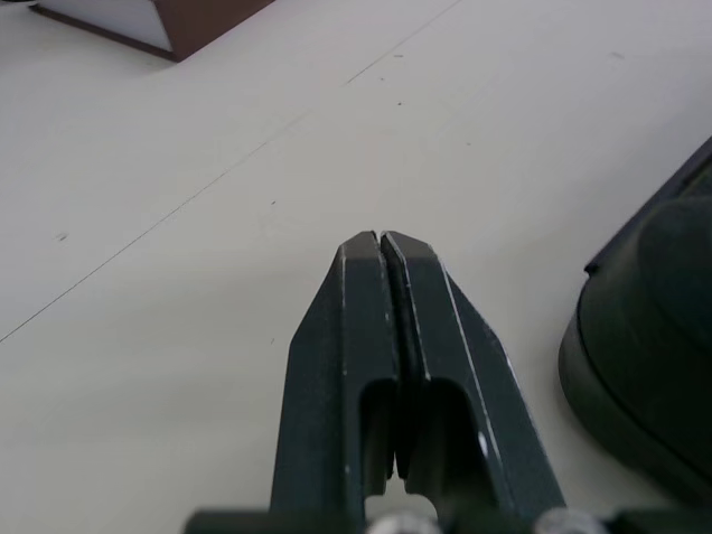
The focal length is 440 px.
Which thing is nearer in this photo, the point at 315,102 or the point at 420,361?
the point at 420,361

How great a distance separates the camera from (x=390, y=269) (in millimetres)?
76

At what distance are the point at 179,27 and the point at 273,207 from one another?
0.197 meters

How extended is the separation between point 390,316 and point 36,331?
0.558 ft

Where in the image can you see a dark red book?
(194, 15)

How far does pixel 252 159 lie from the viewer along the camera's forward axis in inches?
8.97

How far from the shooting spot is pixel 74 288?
7.29 inches

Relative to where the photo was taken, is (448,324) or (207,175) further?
(207,175)

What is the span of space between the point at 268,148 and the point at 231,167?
0.072ft

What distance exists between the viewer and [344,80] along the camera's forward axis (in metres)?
0.271

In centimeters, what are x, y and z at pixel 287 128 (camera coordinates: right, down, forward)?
(-3.8, -7.7, 24.3)

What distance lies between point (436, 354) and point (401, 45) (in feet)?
0.937

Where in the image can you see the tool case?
(658,334)

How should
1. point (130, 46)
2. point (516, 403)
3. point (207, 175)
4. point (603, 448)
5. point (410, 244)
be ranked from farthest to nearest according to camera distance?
point (130, 46) > point (207, 175) > point (603, 448) > point (410, 244) > point (516, 403)

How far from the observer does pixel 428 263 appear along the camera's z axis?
0.074 metres

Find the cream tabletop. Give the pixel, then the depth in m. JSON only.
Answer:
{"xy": [166, 245], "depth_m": 0.194}

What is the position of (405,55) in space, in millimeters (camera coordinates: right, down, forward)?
(32, -137, 284)

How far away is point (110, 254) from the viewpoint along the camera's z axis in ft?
0.642

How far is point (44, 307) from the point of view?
0.180m

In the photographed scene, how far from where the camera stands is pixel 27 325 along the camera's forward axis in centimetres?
17.5
